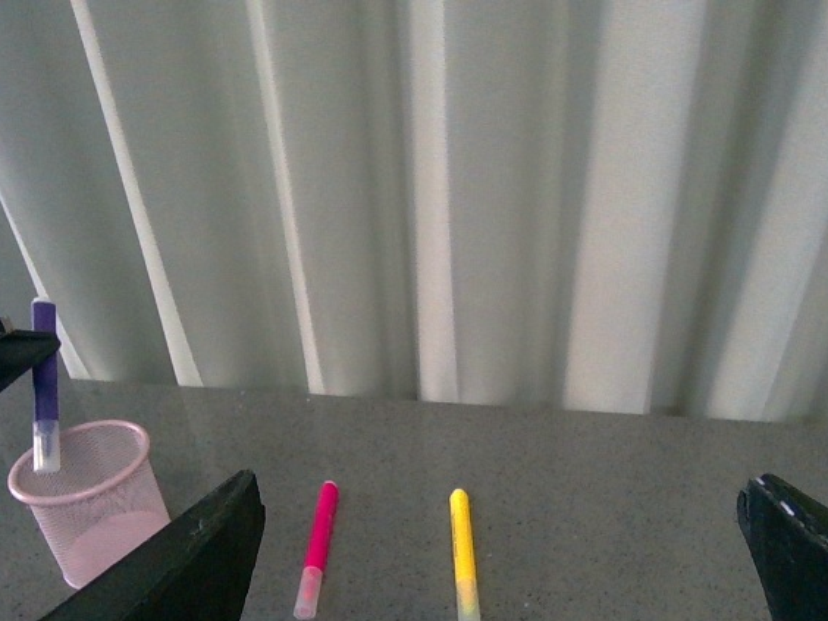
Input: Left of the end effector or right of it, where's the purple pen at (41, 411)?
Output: left
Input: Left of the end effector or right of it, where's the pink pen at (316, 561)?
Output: left
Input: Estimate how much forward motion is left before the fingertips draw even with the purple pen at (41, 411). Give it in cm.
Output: ~25.8 centimeters
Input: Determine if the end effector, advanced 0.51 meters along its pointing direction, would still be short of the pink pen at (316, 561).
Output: no
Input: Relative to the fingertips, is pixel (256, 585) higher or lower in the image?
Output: lower
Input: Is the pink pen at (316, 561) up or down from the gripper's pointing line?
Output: down
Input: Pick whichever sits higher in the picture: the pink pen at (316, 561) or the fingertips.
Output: the fingertips
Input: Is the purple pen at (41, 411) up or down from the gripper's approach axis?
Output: down
